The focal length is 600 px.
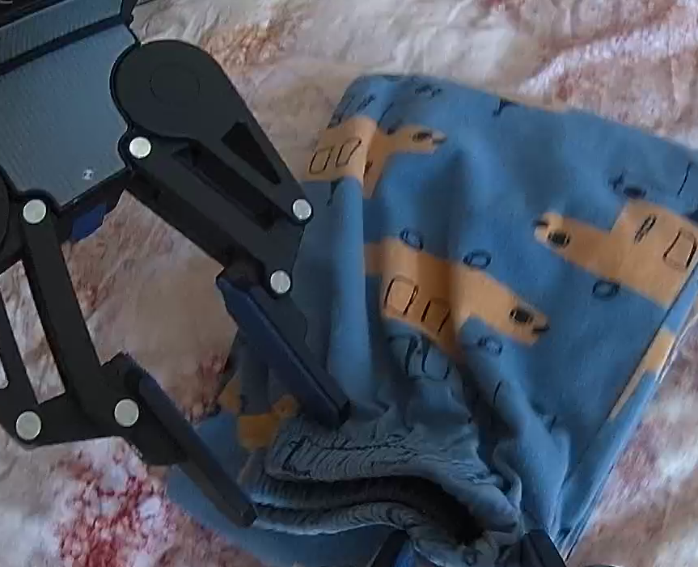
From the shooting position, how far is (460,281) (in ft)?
0.733

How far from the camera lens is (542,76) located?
1.041ft

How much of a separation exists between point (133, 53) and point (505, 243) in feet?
0.499

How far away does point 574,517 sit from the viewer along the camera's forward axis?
173 mm

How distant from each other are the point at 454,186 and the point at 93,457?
21.1 cm

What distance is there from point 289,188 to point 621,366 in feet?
0.423

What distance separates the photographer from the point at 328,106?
339mm

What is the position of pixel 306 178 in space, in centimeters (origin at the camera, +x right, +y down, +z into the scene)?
(-2.1, -5.1, 28.9)

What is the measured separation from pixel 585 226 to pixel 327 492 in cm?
13.5

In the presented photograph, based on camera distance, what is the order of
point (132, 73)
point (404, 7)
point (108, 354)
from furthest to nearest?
1. point (404, 7)
2. point (108, 354)
3. point (132, 73)

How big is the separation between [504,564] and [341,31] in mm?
333

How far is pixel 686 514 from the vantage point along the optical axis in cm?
18.7

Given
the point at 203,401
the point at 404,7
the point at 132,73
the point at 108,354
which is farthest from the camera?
the point at 404,7

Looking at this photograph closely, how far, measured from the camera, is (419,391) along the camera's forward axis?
20.6 centimetres

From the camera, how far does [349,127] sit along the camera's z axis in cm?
28.7

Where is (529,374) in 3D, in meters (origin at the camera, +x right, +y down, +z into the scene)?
(0.063, 0.031, 0.203)

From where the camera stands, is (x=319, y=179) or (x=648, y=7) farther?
(x=648, y=7)

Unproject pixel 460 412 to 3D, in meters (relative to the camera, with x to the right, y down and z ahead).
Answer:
(0.037, 0.043, 0.197)

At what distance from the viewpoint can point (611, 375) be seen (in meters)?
0.190

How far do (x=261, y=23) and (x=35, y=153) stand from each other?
0.281 metres

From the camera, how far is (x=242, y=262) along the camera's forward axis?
19.3cm

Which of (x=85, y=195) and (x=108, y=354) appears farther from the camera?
(x=108, y=354)

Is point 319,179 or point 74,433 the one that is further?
point 319,179
